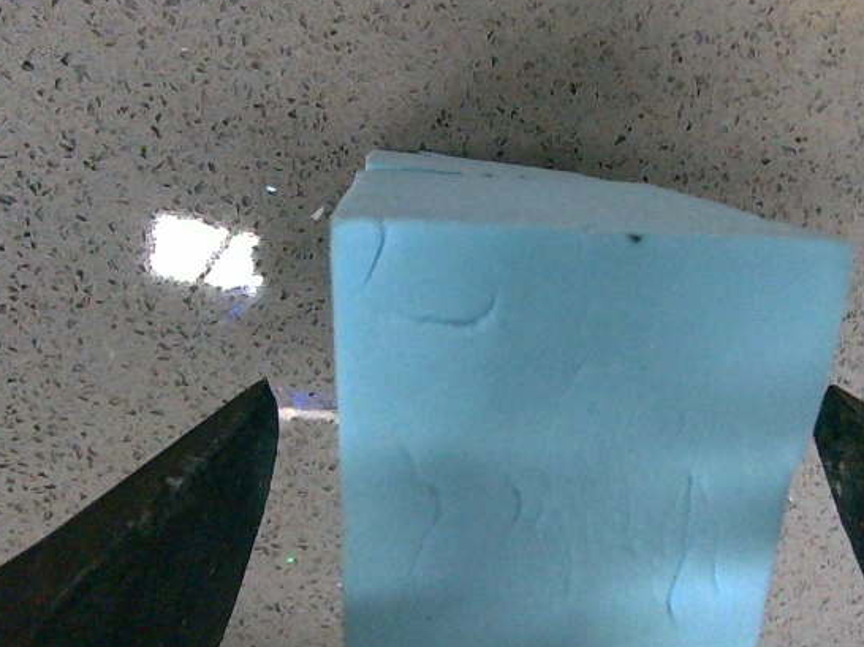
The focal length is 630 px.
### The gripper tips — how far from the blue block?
about 0.030 m

